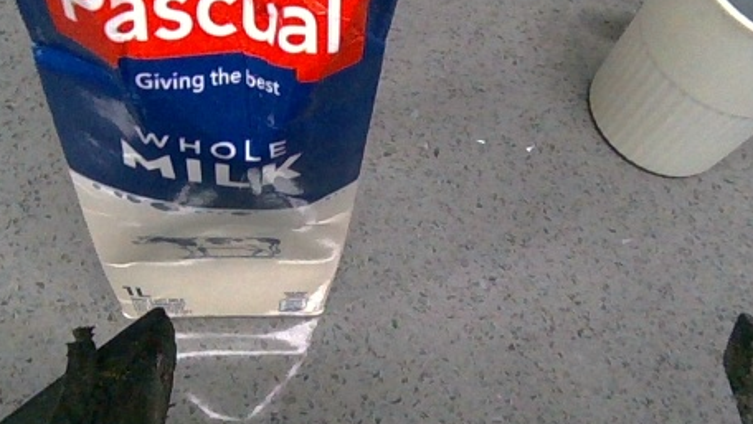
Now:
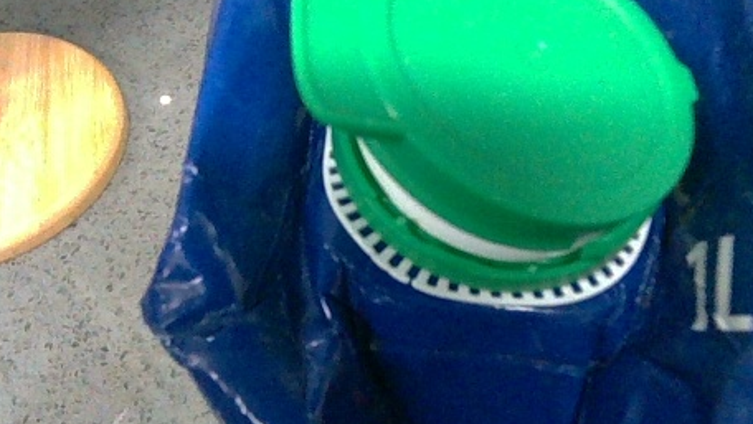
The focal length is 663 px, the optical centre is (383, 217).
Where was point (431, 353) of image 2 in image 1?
moved
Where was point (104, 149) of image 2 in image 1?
out of view
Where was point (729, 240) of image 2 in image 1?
moved
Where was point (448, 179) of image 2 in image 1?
out of view
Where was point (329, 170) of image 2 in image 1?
out of view
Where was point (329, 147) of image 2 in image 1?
out of view
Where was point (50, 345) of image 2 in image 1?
hidden
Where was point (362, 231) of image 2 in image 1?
out of view
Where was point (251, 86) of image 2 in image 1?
out of view
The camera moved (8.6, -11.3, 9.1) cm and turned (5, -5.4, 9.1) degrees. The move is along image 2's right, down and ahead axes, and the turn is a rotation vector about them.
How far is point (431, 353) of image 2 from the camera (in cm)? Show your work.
In image 1: it moved, so can't triangulate
Depth ~ 6.3 cm
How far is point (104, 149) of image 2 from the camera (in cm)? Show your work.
In image 1: out of view, so can't triangulate
Depth ~ 28.9 cm
